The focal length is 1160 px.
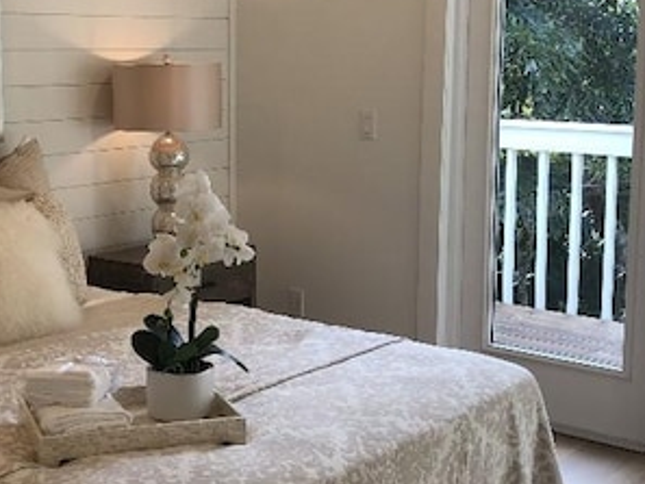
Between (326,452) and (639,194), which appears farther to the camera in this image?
(639,194)

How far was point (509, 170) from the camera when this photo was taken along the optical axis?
14.8 feet

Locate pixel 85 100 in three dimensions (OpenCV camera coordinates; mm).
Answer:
(-922, -550, 4445)

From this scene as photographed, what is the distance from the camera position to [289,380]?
2889 millimetres

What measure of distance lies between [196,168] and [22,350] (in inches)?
78.9

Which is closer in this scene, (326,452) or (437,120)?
(326,452)

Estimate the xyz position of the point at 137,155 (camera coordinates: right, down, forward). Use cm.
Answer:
(-76, -36, 472)

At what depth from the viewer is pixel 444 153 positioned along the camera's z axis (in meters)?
4.53

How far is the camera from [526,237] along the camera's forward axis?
14.9 feet

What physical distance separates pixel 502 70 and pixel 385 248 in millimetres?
851

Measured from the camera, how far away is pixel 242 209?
5.19 meters

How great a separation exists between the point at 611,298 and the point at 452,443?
1.82 meters

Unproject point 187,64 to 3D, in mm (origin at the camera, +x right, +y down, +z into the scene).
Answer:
(-536, -710, 4577)

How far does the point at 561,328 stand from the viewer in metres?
4.50

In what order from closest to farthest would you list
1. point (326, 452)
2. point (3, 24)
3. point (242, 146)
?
point (326, 452) → point (3, 24) → point (242, 146)

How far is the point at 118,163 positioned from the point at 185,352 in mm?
2239

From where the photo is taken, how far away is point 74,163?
14.6 feet

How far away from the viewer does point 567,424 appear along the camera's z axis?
177 inches

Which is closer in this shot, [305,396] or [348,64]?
[305,396]

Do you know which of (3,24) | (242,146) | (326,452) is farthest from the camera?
(242,146)

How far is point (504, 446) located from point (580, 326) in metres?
1.58

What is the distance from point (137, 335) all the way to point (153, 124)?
6.11 feet

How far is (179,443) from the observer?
243 cm
